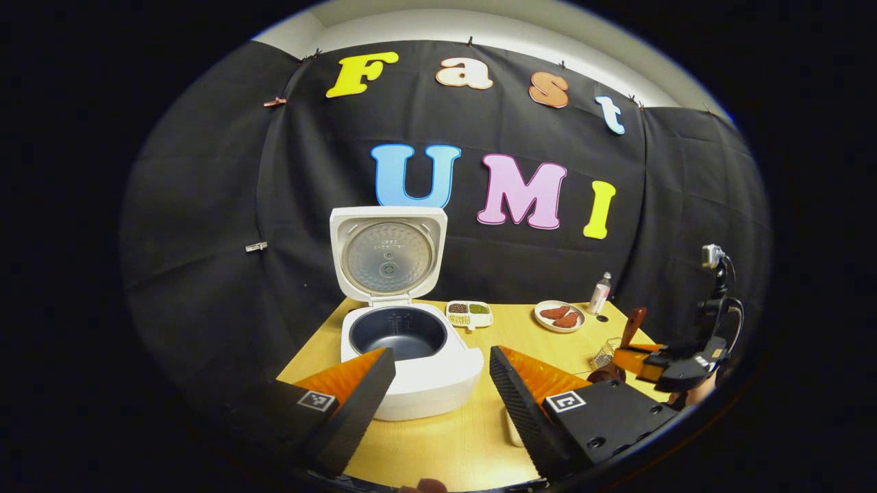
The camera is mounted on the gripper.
How wide must the gripper open to fit around the lid @ (388, 237)? Give it in centimetres. Just the number.
23.5
Depth estimate for the lid @ (388, 237), please. Give it in centimetres. Just the number.
43.1
